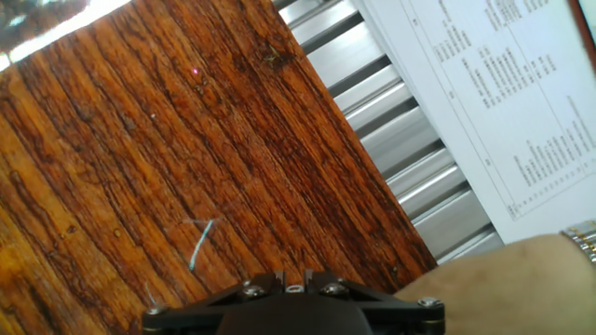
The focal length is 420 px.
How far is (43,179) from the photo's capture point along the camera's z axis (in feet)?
1.012

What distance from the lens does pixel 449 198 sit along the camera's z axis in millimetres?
334

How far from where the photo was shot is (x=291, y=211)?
0.323 metres

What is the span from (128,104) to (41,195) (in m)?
0.091

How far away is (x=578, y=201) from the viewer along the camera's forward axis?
1.112ft

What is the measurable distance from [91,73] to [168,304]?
0.593ft

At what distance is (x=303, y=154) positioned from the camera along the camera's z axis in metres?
0.324

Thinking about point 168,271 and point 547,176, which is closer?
point 168,271

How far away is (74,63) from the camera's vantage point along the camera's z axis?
310 millimetres

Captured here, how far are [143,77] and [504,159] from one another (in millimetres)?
285

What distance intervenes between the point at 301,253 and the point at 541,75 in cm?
23.6

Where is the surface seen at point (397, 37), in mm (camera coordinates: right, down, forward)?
(75, -98, 328)

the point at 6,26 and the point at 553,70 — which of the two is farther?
the point at 553,70

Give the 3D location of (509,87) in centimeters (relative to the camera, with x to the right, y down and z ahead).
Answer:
(16.5, -6.1, 33.4)

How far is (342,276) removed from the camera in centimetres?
32.6

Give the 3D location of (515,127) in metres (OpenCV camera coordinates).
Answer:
(0.170, -0.029, 0.334)

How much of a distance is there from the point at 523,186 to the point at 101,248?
0.328 m

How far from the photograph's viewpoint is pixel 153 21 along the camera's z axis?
315 millimetres

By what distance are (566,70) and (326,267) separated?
9.72 inches

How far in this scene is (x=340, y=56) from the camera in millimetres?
326
